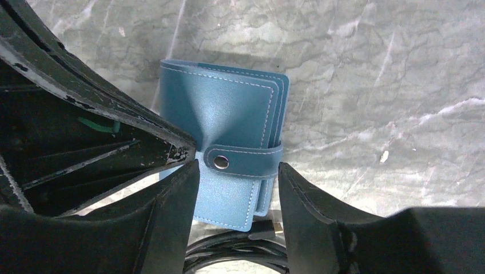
the blue card holder at x=223, y=102 distance along gripper axis - 2.6 centimetres
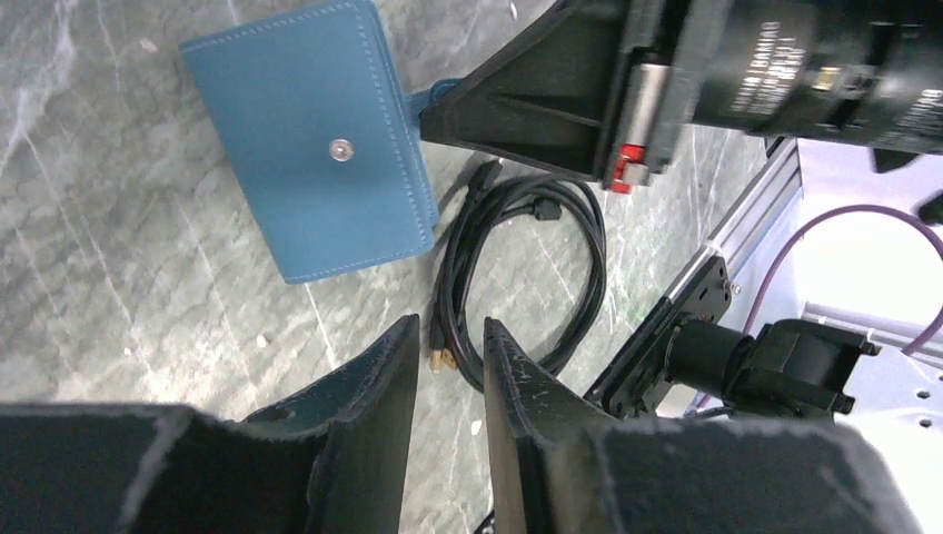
the blue card holder at x=296, y=78 distance along gripper axis - 8.8 centimetres
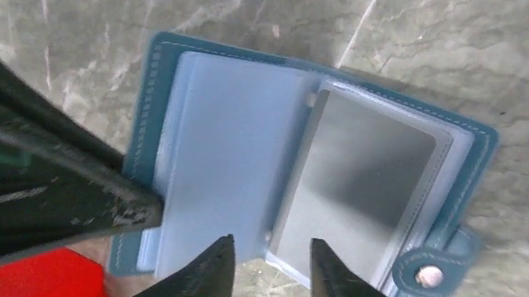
the blue card holder at x=223, y=108 distance along gripper axis - 3.9 centimetres
